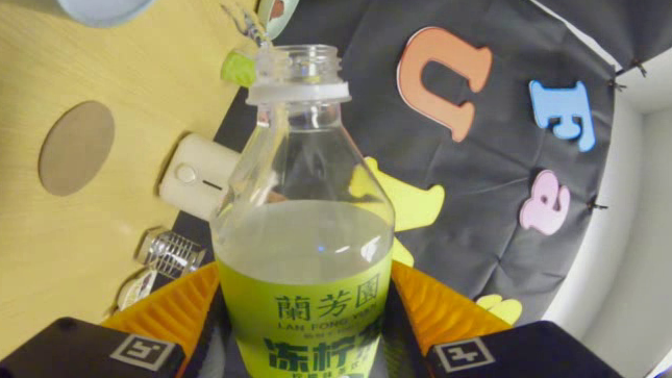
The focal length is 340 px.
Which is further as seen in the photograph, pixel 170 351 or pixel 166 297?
pixel 166 297

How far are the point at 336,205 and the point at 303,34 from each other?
812mm

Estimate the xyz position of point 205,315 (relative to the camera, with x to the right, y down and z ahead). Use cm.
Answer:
(-4.2, 5.2, 10.1)

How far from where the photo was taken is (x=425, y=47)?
84.2 centimetres

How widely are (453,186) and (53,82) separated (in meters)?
0.97

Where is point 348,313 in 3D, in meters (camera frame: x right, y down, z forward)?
(0.005, 0.048, 0.104)

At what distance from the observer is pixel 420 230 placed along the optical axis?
3.163 ft

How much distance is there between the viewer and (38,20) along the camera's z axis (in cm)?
12.1

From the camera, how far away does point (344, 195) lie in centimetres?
10.1

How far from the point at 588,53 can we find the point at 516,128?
0.60 m

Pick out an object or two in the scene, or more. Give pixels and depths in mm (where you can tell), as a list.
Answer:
- bottle [304,234]: 96 mm
- round brown coaster [76,147]

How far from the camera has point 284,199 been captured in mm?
98

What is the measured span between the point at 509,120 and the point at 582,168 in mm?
474

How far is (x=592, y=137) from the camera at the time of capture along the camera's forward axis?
41.95 inches

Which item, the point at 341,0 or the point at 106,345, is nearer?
the point at 106,345

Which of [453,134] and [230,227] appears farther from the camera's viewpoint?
[453,134]

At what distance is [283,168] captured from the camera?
0.328 feet

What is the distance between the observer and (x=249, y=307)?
0.339ft
